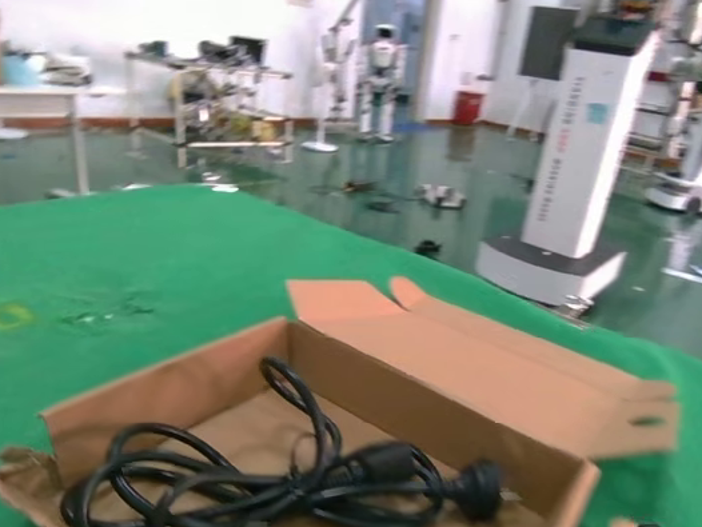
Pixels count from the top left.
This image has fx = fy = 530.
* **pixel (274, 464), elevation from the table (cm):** 0
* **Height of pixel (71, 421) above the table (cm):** 5
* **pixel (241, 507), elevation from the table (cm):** 2
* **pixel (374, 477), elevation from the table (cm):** 3
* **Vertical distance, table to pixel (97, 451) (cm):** 2
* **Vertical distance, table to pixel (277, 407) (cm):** 0
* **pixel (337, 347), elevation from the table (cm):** 4
